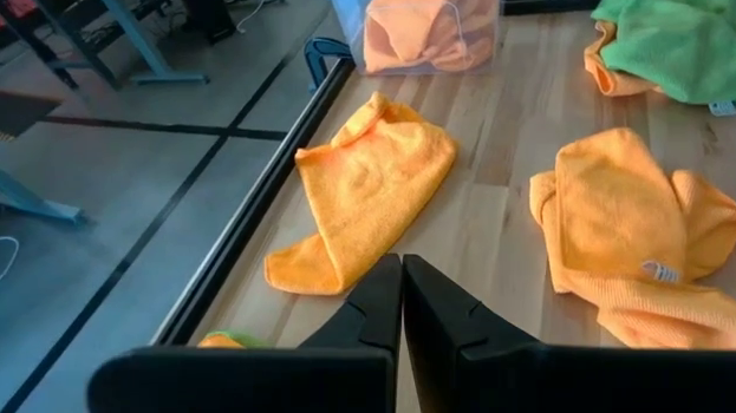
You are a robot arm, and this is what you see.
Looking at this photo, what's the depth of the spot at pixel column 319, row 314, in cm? 37.0 centimeters, roughly.
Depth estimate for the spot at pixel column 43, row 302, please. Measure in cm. Estimated at 171.7 centimeters.
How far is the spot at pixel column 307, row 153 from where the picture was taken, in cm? Roughly 49.8 centimeters from the viewpoint.
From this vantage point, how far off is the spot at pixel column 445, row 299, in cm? It's roughly 7.6 centimeters from the lens.
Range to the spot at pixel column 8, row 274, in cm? 189.3 centimeters or so.
